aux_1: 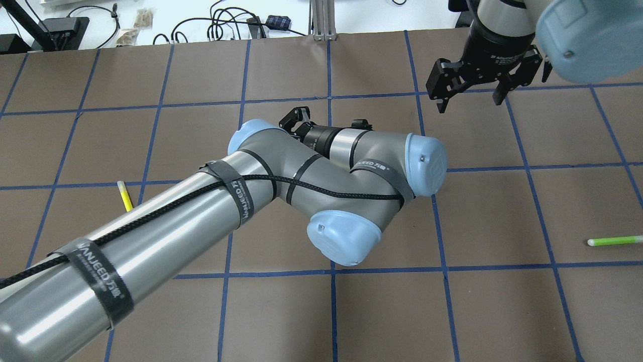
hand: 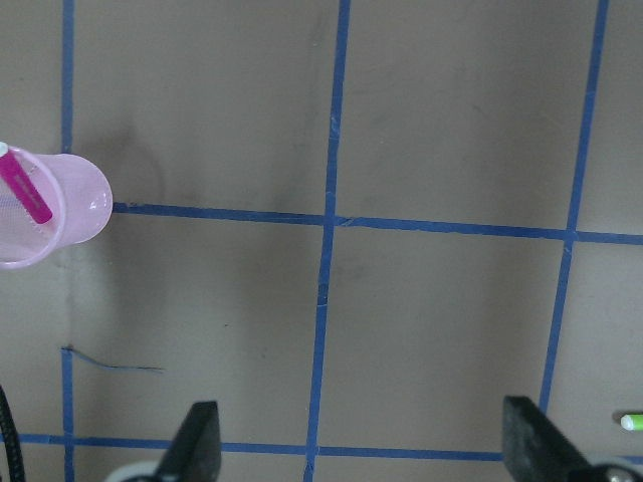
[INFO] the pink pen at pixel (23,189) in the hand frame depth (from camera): 35 centimeters
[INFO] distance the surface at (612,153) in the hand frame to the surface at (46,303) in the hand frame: 57 centimeters
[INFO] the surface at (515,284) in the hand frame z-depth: 47 centimeters
